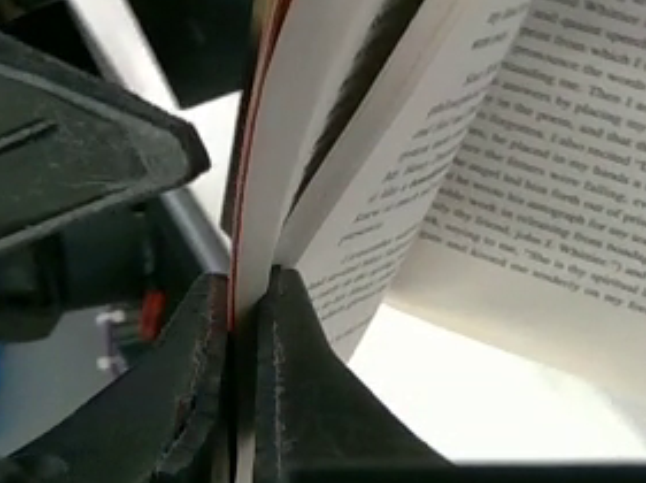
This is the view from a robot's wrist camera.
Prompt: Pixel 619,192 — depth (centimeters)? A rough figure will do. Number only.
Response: 27

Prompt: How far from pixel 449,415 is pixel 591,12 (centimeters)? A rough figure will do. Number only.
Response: 17

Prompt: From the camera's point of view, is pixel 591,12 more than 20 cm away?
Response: Yes.

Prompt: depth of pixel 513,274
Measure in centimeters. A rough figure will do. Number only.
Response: 30

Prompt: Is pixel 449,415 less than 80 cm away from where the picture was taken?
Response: Yes.

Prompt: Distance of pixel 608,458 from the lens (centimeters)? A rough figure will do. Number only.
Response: 30

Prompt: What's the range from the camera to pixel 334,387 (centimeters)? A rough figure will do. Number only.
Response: 9

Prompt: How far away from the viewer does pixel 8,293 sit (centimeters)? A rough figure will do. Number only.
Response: 46

